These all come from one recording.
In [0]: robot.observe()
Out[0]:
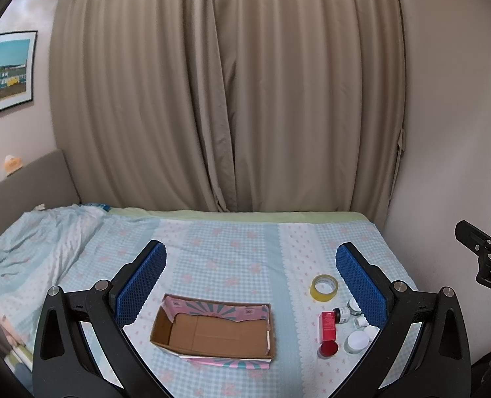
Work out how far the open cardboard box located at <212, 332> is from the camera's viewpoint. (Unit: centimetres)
about 52.3 centimetres
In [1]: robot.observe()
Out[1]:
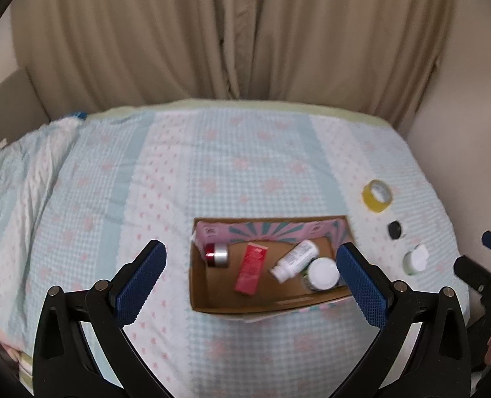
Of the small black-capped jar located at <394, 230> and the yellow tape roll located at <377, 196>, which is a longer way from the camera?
the yellow tape roll
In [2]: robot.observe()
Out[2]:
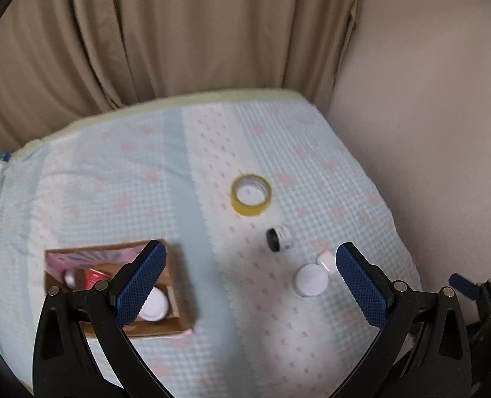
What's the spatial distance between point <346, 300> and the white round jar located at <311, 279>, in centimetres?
about 9.2 centimetres
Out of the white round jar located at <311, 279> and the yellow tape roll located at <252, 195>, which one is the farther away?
the yellow tape roll
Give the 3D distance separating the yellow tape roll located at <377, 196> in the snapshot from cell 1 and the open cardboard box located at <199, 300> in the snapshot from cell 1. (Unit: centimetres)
about 58.0 centimetres
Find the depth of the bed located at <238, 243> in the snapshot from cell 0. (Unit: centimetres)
about 91.9 centimetres
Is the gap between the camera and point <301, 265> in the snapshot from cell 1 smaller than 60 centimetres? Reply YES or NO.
YES
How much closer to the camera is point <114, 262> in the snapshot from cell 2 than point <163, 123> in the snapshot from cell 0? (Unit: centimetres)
51.2 centimetres
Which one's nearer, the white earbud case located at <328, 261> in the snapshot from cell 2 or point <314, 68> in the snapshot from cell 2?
the white earbud case located at <328, 261> in the snapshot from cell 2
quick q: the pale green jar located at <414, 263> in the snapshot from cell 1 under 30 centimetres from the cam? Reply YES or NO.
NO
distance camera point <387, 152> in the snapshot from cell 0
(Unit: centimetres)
about 86.8 centimetres
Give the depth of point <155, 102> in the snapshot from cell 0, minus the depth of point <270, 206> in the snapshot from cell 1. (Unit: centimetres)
29.9 centimetres
